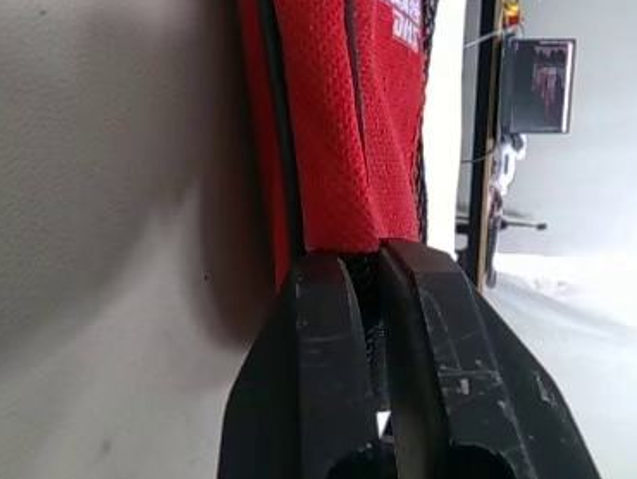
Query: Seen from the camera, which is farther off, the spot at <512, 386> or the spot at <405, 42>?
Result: The spot at <405, 42>.
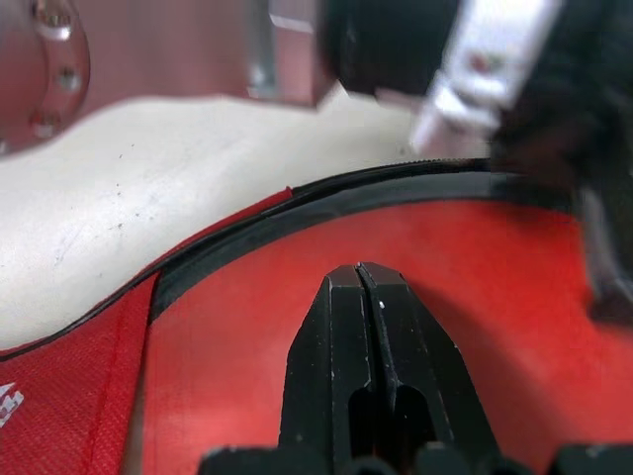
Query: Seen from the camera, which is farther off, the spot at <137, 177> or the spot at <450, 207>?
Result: The spot at <137, 177>.
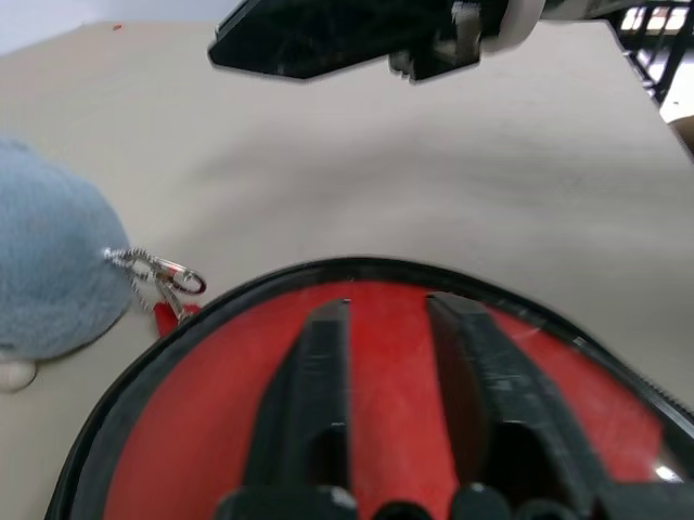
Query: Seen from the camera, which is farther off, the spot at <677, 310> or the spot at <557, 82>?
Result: The spot at <557, 82>.
